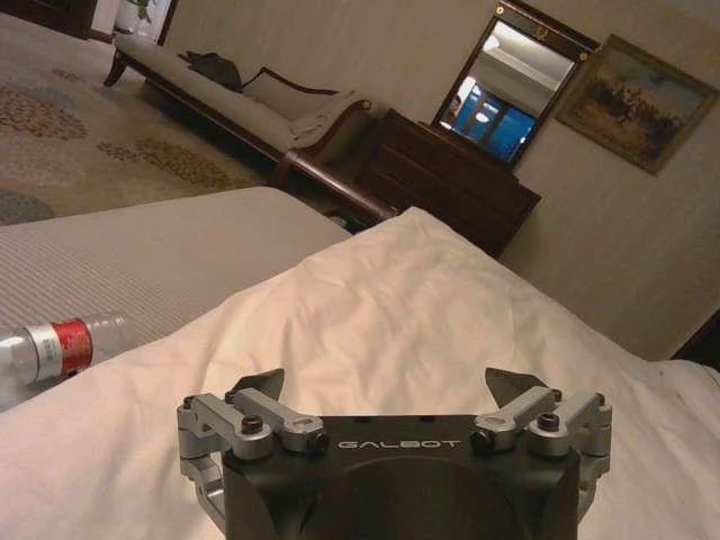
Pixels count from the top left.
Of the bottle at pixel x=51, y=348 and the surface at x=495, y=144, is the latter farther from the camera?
yes

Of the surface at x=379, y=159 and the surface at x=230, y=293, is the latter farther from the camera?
no

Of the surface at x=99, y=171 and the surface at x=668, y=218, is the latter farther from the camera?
yes

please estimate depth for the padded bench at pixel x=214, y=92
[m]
2.93

